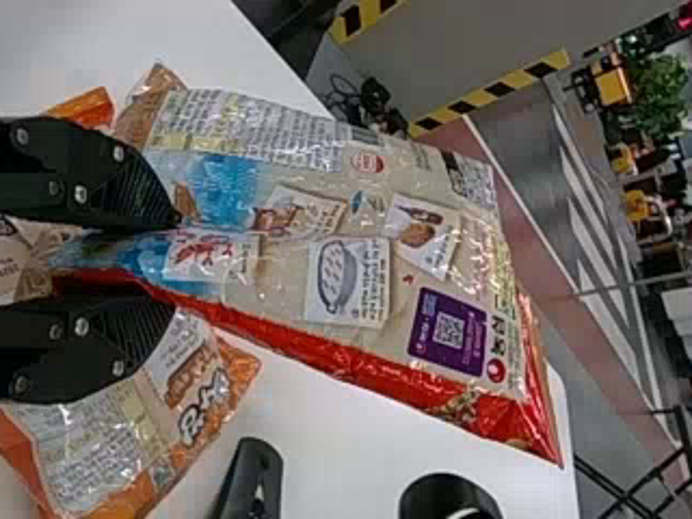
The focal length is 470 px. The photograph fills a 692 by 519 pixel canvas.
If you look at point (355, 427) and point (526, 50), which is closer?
point (355, 427)

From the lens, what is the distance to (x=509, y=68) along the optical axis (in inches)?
82.74

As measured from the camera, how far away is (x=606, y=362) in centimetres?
483.2

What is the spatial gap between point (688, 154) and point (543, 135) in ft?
9.275

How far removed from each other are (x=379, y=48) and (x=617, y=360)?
468.6 centimetres

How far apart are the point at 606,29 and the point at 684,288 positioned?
6.375 m

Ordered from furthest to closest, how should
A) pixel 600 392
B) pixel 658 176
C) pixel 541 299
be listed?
pixel 658 176 → pixel 600 392 → pixel 541 299

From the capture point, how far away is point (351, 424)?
47.9cm

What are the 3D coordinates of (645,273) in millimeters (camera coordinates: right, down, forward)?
(4449, 209, 7176)

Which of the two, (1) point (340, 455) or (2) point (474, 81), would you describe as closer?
(1) point (340, 455)

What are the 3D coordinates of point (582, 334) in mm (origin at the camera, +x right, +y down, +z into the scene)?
(2167, 686, 4408)

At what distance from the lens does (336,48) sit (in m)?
2.135

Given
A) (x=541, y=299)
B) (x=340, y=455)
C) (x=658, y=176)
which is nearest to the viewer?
(x=340, y=455)

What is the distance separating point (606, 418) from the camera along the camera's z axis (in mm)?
4303

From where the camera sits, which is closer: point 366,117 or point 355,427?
point 355,427

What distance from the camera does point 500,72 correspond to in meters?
2.127

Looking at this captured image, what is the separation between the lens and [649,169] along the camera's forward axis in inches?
270.92

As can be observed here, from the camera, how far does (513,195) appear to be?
3835mm

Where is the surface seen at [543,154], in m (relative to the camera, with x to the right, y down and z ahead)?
(2.131, -1.137, 5.167)

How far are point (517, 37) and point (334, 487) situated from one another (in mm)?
2073

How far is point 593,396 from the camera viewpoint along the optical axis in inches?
163.49

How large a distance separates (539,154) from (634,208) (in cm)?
292.3

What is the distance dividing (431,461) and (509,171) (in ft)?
12.055
